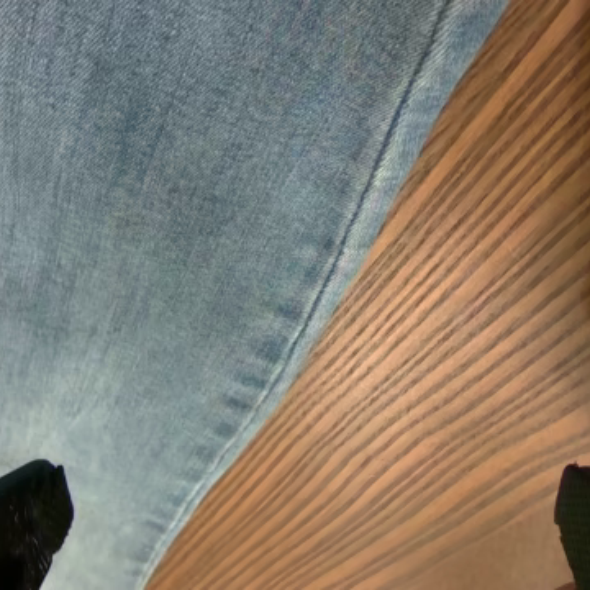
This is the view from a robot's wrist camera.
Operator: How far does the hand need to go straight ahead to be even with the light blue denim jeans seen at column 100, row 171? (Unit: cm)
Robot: That'd be 7 centimetres.
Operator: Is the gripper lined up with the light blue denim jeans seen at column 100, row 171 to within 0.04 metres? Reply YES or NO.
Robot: NO
